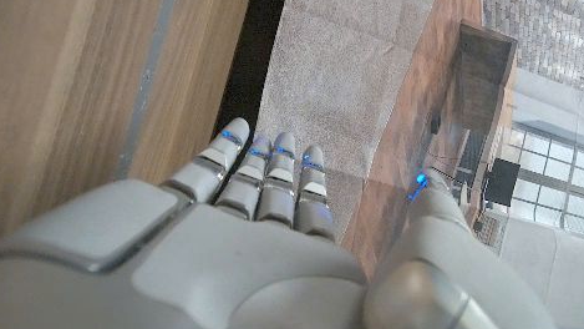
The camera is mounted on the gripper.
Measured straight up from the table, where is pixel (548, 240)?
Pixel (548, 240) is 0.646 metres above the table.
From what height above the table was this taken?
The camera is 0.116 metres above the table.
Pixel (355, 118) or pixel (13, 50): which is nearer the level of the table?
Of pixel (355, 118) and pixel (13, 50), pixel (13, 50) is lower.
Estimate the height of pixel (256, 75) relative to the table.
Relative to the table, the height of pixel (256, 75) is 0.042 metres.
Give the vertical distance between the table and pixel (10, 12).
Measured up from the table, pixel (10, 12) is at 0.000 metres.
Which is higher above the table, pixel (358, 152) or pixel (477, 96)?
Of pixel (358, 152) and pixel (477, 96), pixel (477, 96) is higher.
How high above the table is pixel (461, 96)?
Measured up from the table, pixel (461, 96) is at 0.402 metres.
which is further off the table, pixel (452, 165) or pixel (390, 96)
The one that's higher is pixel (452, 165).
